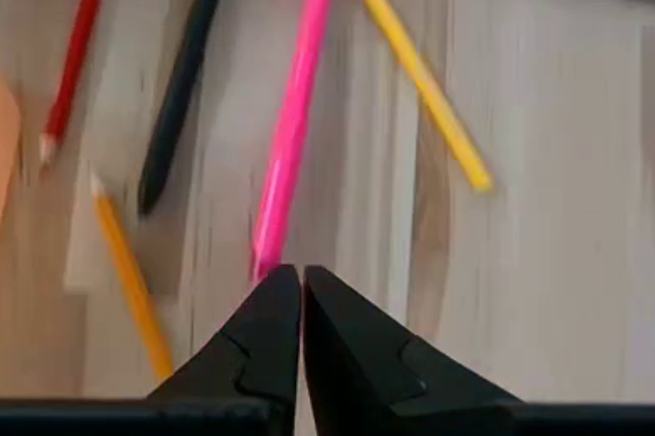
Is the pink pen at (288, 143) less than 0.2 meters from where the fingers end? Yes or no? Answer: yes
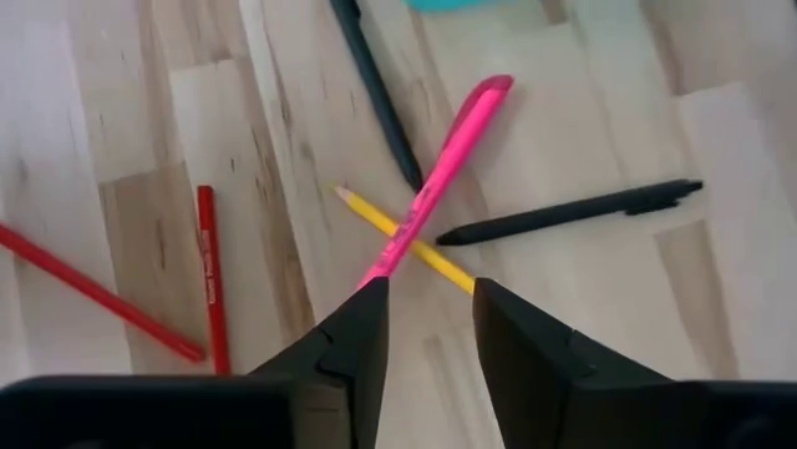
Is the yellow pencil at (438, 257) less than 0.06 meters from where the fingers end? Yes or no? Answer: no
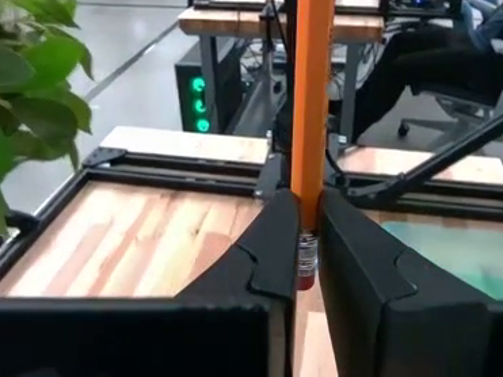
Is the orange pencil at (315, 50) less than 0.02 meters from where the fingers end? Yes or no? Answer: no
